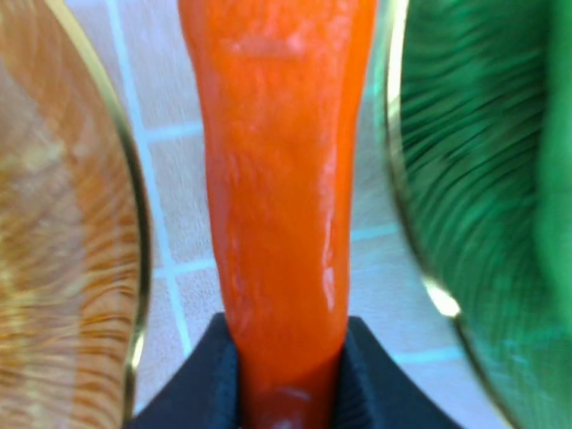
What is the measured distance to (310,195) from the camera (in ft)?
0.286

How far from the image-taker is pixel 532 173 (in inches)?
6.15

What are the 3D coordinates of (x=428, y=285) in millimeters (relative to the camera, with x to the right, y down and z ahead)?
(42, 21, 159)

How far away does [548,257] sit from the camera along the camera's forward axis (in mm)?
155

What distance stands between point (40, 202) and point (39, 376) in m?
0.048

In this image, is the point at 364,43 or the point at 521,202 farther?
the point at 521,202

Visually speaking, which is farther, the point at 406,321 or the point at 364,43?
the point at 406,321

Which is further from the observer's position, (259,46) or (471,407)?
(471,407)

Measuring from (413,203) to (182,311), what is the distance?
7.3cm

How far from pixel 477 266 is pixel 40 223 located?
123mm

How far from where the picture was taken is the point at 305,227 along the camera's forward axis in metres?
0.089

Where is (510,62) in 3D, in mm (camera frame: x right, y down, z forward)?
(63, -43, 153)

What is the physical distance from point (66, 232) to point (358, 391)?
9.1cm

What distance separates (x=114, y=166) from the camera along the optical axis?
14.4 cm

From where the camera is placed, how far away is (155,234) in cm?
15.1

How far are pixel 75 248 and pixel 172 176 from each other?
0.033 meters

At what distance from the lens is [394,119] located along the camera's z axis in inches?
6.03

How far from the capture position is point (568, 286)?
6.03 inches

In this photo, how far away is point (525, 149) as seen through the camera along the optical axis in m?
0.156

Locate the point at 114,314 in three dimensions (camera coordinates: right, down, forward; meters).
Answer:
(-0.046, 0.027, 0.145)

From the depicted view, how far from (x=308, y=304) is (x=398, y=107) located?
8.1 centimetres
